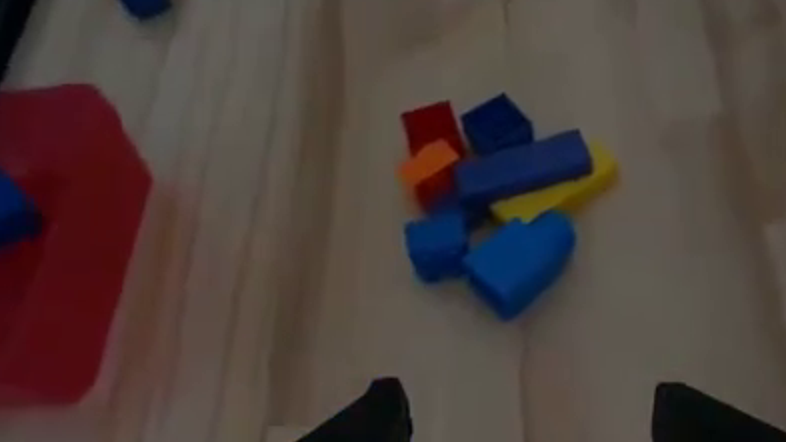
[request] Pushing the small orange block seen at 427,175 away from the yellow block seen at 565,197: left or right, camera view?
[reply] left
[request] Is it false or true that the yellow block seen at 565,197 lies on the side of the small orange block seen at 427,175 opposite the right?
[reply] false
